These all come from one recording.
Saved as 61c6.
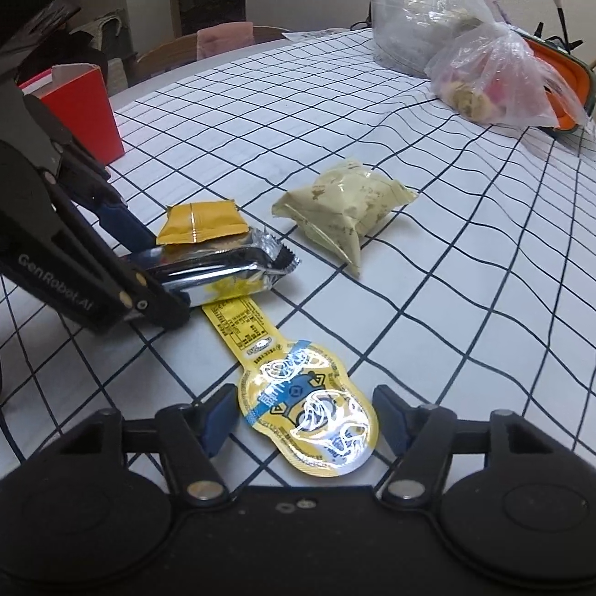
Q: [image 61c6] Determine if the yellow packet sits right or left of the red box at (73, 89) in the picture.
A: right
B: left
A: A
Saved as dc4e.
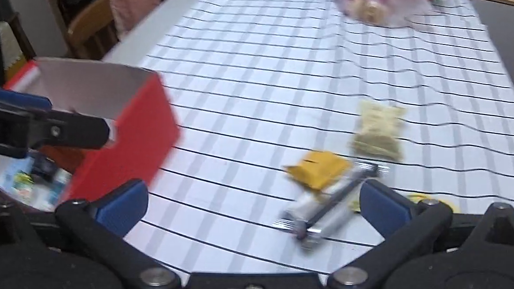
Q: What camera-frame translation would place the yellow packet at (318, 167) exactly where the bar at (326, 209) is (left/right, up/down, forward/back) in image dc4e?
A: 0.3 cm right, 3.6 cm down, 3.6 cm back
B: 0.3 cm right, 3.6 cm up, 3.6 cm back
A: A
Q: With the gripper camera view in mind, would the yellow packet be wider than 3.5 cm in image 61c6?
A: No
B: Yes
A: B
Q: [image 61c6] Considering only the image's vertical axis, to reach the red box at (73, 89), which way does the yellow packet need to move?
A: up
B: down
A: A
